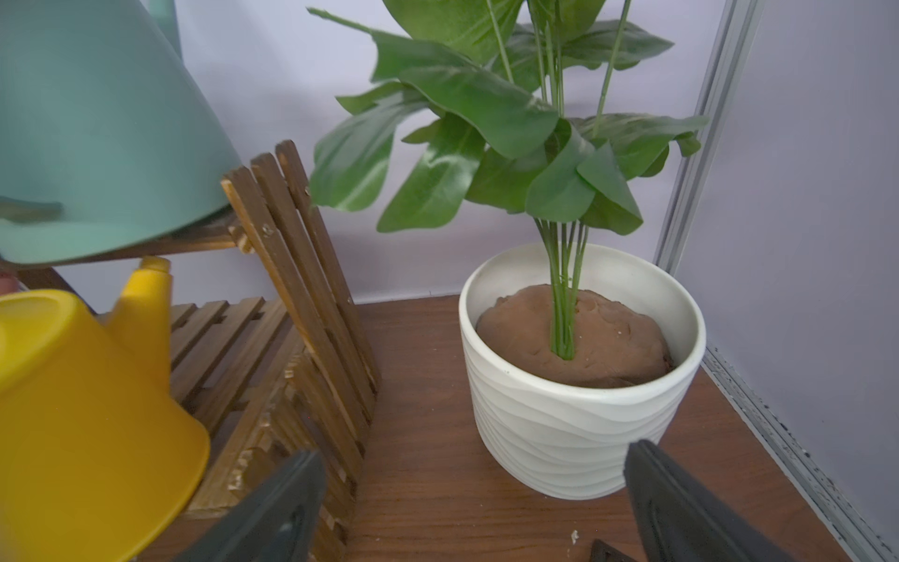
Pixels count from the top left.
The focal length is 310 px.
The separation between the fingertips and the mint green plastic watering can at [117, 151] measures 9.0 in.
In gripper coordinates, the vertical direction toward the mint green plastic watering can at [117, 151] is up.
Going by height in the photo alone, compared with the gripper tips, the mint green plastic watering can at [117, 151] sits higher.
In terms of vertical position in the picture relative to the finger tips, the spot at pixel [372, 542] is further down.
